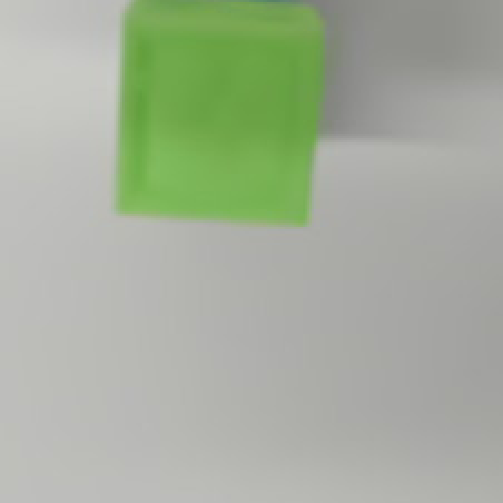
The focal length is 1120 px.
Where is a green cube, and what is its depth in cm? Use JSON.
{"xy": [223, 74], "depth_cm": 29.7}
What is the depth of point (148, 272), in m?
0.425
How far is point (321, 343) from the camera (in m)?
0.432
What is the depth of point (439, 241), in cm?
42.0
